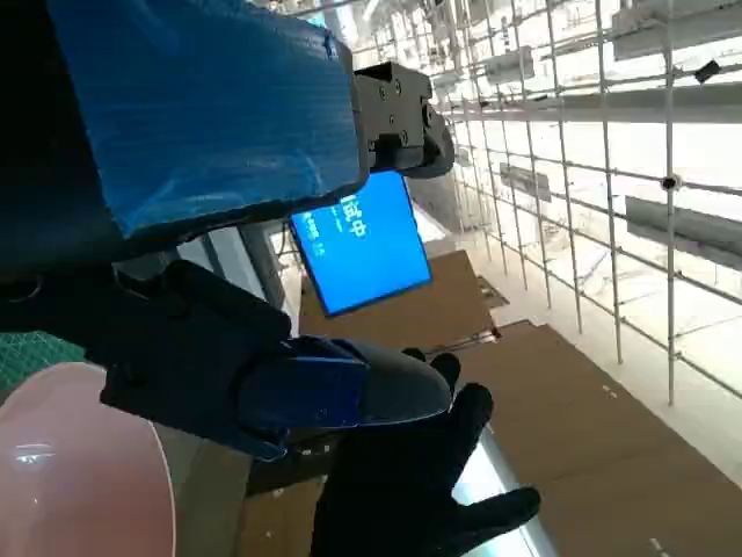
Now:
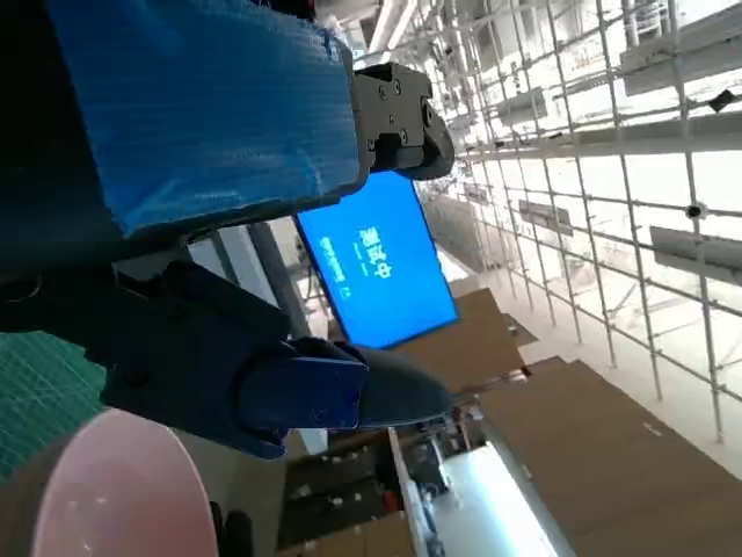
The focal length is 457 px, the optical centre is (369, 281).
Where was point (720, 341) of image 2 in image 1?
[681, 311]
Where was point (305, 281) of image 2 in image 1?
[279, 236]
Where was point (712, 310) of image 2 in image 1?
[676, 281]
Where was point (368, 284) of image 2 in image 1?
[342, 242]
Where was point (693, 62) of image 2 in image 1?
[684, 29]
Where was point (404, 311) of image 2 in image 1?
[378, 271]
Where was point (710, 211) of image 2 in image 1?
[684, 184]
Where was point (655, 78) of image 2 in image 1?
[644, 43]
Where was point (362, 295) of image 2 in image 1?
[336, 253]
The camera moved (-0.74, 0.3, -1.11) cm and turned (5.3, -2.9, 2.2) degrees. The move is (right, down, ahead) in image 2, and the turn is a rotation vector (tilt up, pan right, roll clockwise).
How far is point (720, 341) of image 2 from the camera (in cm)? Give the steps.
Same point in image 1: (681, 311)
Lens distortion: small
Corrected for the turn = (681, 311) rotated by (-5.3, 2.9, -2.2) degrees = (721, 343)
Shift in y = 343 - 341 = 2 px, too small to triangulate
Depth by eye ~ 296.5 cm
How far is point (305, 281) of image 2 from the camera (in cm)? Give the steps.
Same point in image 1: (279, 236)
Lens distortion: small
Corrected for the turn = (279, 236) rotated by (-5.3, 2.9, -2.2) degrees = (302, 282)
Shift in x = 302 - 305 = -3 px, too small to triangulate
Depth by eye ~ 151.3 cm
